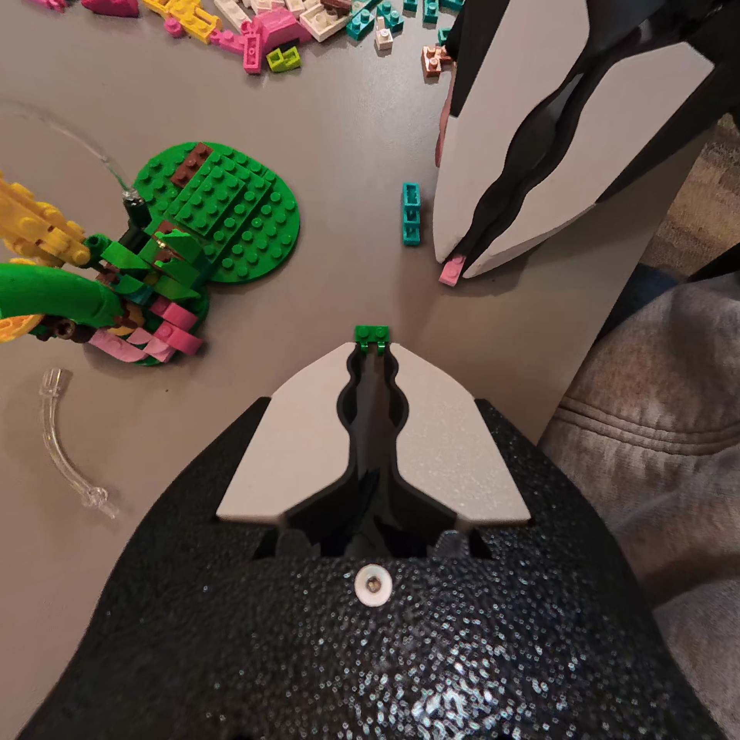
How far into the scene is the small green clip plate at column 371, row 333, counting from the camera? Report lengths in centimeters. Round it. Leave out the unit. 14
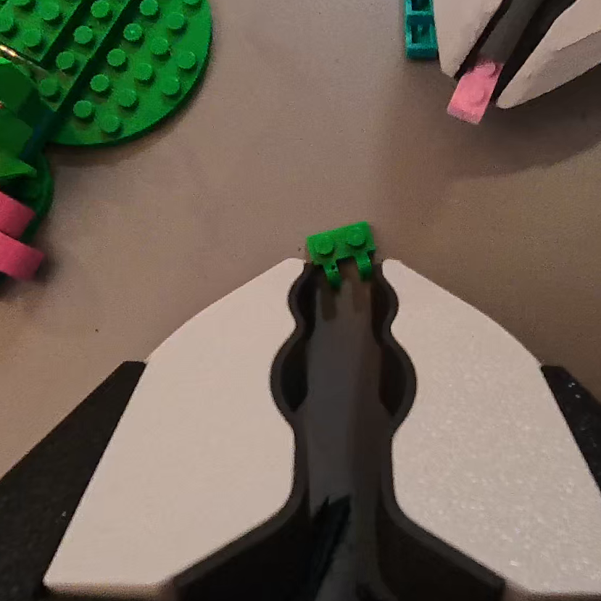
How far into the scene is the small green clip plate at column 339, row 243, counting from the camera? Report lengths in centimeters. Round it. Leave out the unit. 14
